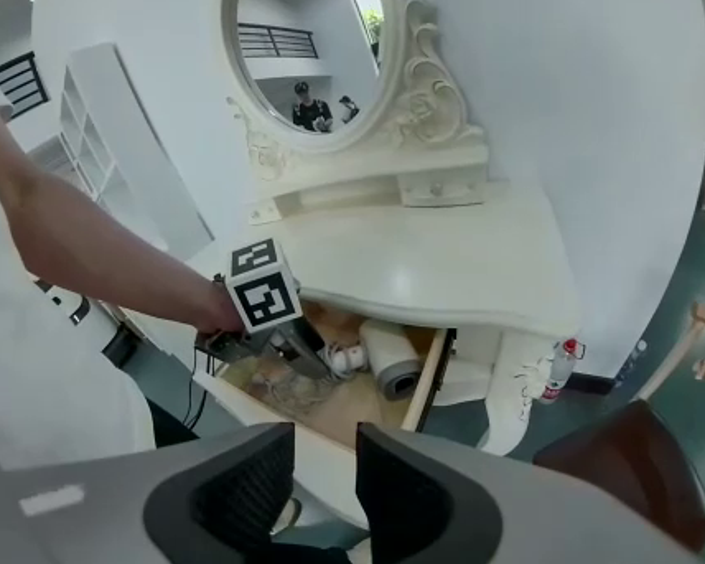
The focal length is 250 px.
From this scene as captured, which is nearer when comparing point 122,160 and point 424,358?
point 424,358

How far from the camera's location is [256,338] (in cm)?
26.3

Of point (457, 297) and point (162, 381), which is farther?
point (162, 381)

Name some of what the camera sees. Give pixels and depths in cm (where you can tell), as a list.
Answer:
- oval mirror (310, 25)
- cream vanity table (434, 248): 41.4 cm

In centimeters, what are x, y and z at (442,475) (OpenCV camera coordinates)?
(2.8, 5.6, 5.9)

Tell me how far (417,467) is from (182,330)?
168.5 cm

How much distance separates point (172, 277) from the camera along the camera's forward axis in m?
0.234

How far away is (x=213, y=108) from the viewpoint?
83.7 centimetres

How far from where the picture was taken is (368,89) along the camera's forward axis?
1.950 ft

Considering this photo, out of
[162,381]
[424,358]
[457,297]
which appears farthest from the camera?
[162,381]

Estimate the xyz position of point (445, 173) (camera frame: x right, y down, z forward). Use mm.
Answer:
(192, -222, 487)

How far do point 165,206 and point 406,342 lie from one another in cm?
153.6

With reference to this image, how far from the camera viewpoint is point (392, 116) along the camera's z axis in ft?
1.888

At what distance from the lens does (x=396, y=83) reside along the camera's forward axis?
0.521m

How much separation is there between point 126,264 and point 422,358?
15.68 inches

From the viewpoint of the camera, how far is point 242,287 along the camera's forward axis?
0.234m

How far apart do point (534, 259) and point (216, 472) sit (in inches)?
15.87

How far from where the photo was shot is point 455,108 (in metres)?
0.508
